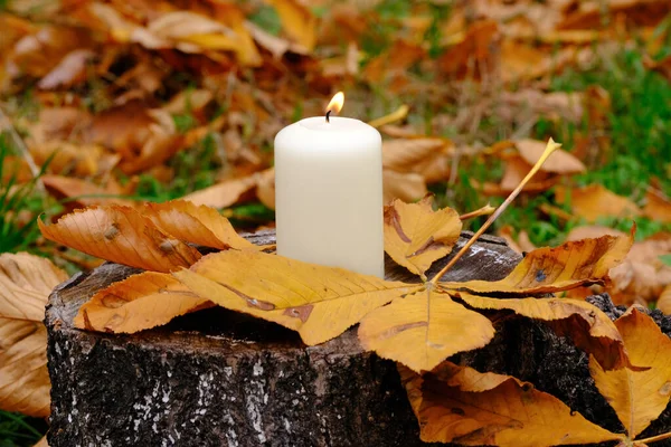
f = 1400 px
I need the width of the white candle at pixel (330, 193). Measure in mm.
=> 62 millimeters
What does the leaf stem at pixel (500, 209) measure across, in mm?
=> 3 millimeters
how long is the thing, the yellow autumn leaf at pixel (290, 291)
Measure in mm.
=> 133 millimeters
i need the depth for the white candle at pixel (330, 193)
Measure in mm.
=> 795 millimeters
